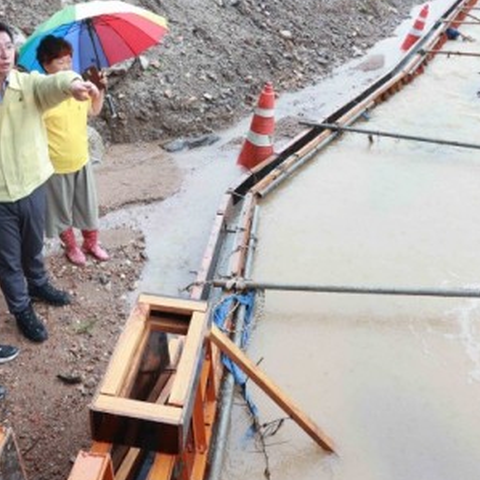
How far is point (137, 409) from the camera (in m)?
1.790
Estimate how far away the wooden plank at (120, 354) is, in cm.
199.4
